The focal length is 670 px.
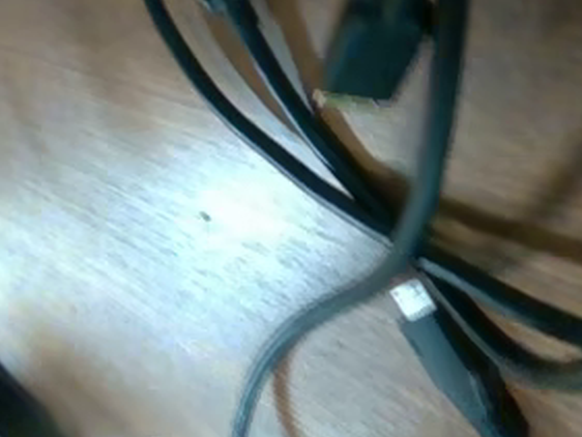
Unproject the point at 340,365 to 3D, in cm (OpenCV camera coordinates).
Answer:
(1.4, 4.4, 20.2)

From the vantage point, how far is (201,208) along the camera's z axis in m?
0.226

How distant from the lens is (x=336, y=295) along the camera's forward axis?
0.623ft

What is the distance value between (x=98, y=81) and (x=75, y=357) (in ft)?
0.580

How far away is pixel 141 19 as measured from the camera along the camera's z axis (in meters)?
0.214

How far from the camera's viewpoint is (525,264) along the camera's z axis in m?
0.147

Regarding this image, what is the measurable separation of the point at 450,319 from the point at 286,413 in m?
0.090

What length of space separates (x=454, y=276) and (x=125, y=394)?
22.4 cm

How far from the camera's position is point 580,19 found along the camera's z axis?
0.123 meters

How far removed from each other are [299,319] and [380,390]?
0.032m

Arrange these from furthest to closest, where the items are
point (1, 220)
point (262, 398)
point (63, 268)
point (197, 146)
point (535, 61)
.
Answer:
point (1, 220), point (63, 268), point (262, 398), point (197, 146), point (535, 61)

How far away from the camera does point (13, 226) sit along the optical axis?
1.186 feet

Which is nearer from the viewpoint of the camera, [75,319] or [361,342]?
[361,342]

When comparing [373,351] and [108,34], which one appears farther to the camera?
[108,34]

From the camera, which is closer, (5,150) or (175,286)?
(175,286)

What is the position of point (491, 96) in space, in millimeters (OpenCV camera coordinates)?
(40, -25, 140)

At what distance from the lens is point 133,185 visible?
25.3cm

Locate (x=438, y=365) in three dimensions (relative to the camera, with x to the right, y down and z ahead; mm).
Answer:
(35, 36, 167)

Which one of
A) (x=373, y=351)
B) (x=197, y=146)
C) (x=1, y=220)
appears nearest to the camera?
(x=373, y=351)

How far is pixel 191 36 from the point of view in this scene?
0.199 meters

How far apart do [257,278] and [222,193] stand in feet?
0.097

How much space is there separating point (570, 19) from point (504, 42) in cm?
1.3

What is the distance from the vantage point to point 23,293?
1.269 ft
